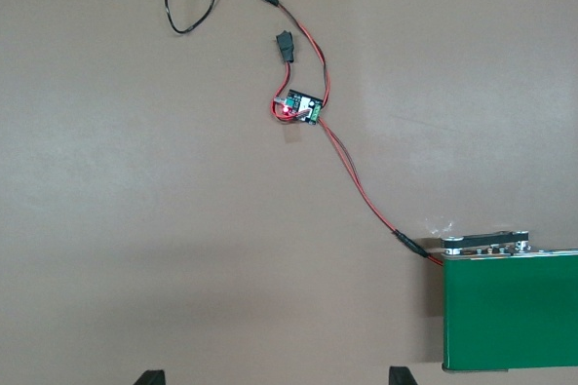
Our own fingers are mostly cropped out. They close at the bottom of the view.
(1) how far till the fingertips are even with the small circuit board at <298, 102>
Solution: Around 36.7cm forward.
